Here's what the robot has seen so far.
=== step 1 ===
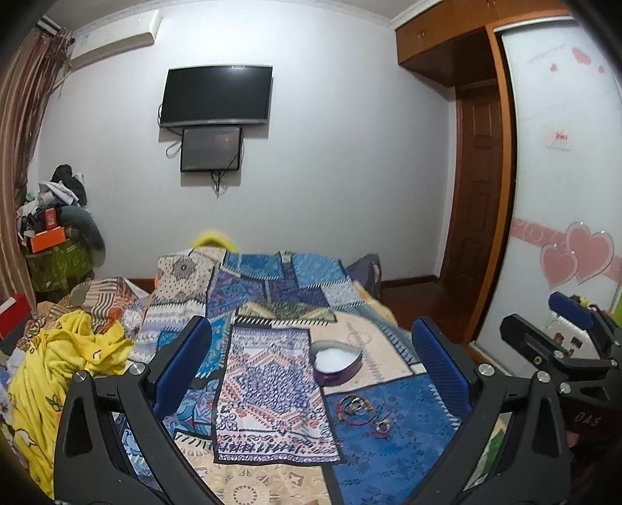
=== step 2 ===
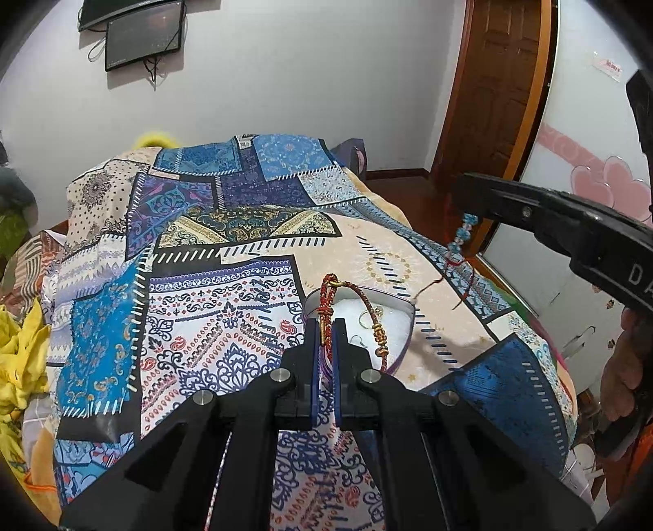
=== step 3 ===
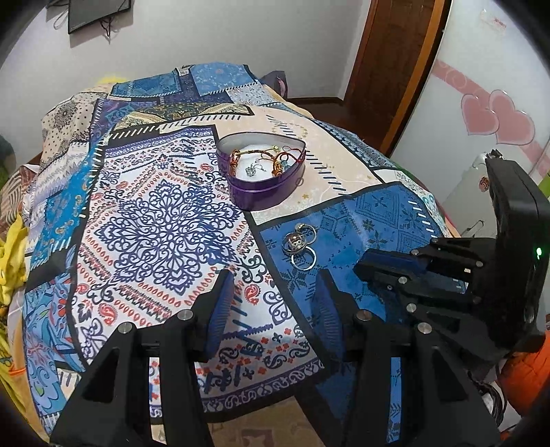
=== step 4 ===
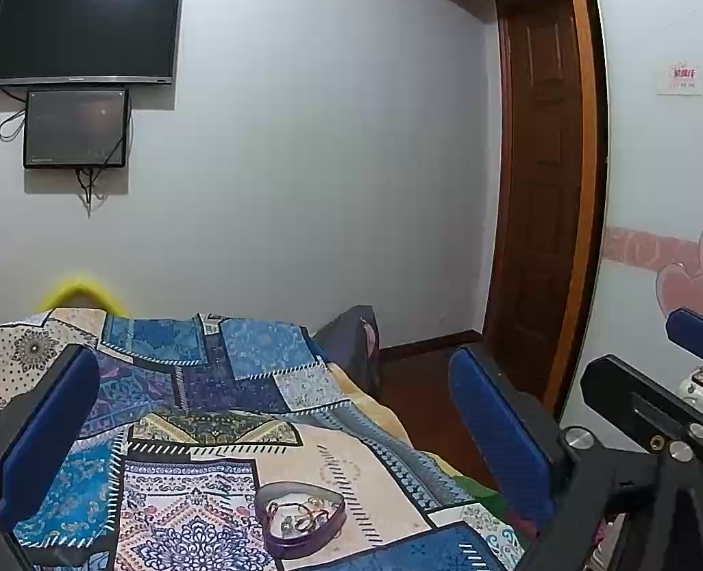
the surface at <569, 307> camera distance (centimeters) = 120.5
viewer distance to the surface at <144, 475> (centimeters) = 44.1
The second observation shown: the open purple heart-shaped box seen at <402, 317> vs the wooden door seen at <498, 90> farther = wooden door
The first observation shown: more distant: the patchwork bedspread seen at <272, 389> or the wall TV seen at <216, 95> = wall TV
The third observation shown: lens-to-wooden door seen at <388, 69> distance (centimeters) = 125.2
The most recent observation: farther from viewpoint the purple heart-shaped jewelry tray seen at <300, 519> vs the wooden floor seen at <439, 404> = wooden floor
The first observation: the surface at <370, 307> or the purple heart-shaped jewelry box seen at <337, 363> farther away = surface at <370, 307>
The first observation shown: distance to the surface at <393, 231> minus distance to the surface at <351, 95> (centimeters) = 44.6
